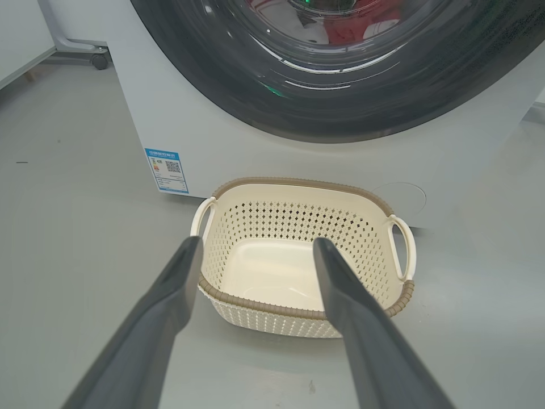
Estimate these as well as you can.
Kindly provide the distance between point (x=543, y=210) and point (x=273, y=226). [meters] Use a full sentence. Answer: Point (x=543, y=210) and point (x=273, y=226) sit about 0.694 m from each other.
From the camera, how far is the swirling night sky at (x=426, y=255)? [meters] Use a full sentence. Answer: I don't see any swirling night sky in this image.
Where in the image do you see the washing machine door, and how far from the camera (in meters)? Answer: (x=297, y=102), 0.367 m
